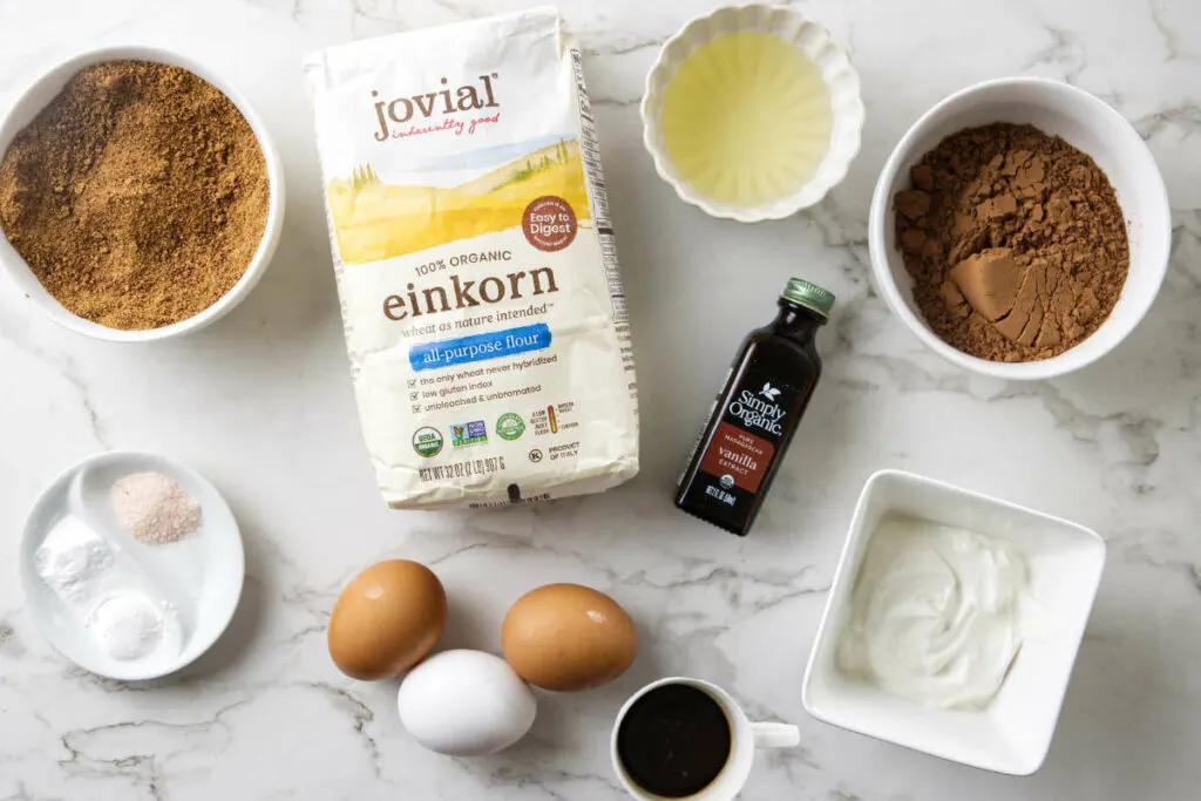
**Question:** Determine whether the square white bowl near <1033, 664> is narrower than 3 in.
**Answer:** Nope.

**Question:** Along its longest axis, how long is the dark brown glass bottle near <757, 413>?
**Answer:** 4.3 in.

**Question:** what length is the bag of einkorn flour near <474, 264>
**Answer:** 7.6 in.

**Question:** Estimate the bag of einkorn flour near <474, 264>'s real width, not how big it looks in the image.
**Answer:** 4.4 in.

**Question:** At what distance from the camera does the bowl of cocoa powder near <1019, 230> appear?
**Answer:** 22.2 in.

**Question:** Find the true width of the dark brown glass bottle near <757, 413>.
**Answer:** 1.4 in.

